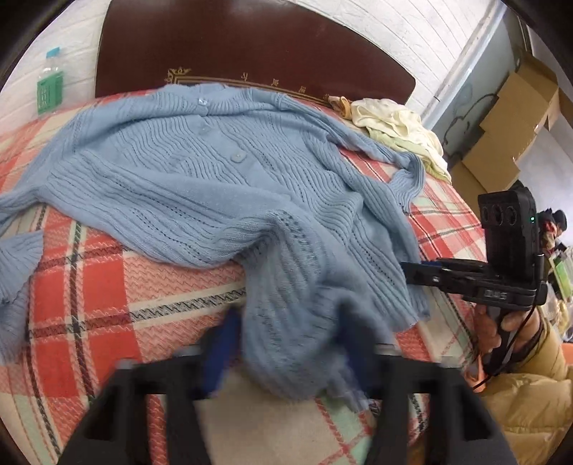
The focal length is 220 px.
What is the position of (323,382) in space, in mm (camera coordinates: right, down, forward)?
(21, 76, 108)

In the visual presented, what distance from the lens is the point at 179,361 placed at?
66 mm

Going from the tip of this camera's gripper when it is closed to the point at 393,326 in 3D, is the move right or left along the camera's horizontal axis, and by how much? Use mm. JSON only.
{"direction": "right", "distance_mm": 83}

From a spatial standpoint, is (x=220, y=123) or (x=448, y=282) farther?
(x=220, y=123)

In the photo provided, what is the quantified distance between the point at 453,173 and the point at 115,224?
1.510 metres

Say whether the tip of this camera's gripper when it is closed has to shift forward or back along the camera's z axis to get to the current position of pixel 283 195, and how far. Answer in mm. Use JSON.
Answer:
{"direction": "forward", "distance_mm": 56}

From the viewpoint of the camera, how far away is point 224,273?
13.7 cm

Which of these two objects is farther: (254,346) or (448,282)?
(448,282)

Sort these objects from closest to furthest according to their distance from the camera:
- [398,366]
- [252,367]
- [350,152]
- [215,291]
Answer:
[398,366]
[252,367]
[215,291]
[350,152]

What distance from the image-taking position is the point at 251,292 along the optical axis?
0.124 metres

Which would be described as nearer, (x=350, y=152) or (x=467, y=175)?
(x=350, y=152)

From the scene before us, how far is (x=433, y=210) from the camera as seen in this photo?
13.75 inches

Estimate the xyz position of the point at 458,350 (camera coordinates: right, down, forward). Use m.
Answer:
(0.196, 0.115, 0.174)

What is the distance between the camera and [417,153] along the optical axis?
462mm

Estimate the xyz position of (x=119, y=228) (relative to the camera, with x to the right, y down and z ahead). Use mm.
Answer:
(-115, -14, 119)

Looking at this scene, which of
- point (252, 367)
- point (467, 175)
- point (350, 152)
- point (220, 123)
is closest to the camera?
point (252, 367)

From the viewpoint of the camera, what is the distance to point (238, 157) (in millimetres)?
200

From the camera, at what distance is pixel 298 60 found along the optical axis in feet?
1.181

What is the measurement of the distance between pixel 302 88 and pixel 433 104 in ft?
2.056

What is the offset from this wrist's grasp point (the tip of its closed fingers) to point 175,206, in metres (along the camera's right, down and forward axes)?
(-0.079, -0.065, 0.010)

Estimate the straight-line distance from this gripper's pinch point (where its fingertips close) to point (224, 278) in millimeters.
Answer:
42

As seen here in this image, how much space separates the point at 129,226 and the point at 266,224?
0.097m

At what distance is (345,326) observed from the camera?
9.6 centimetres

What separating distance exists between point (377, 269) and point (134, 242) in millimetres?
184

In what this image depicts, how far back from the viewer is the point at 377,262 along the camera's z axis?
174 millimetres

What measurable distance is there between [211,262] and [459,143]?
56.83 inches

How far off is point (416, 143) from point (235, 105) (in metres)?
0.480
